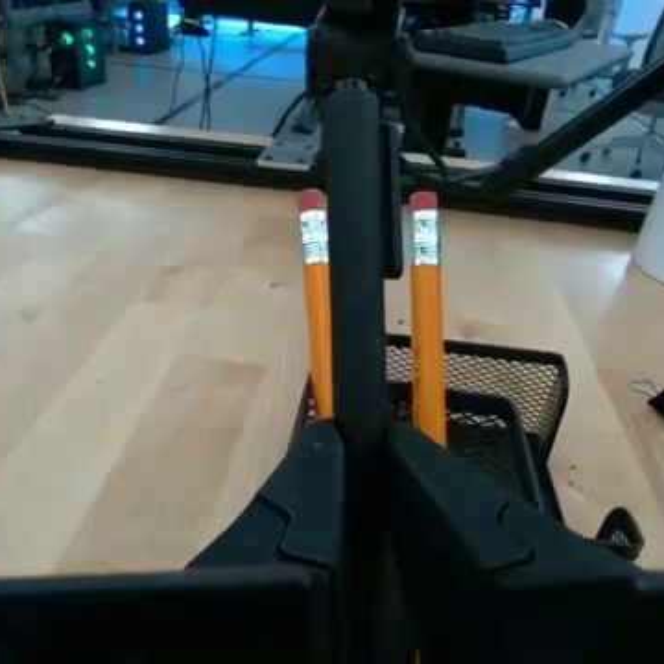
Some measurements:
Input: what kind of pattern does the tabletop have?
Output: it has a light wood grain pattern made up of planks in slightly different shades.
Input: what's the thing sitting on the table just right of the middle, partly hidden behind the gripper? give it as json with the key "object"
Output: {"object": "black mesh desk organizer"}
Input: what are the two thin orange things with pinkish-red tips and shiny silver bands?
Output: pencils with erasers
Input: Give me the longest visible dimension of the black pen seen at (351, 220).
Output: About 6.0 cm, I think.
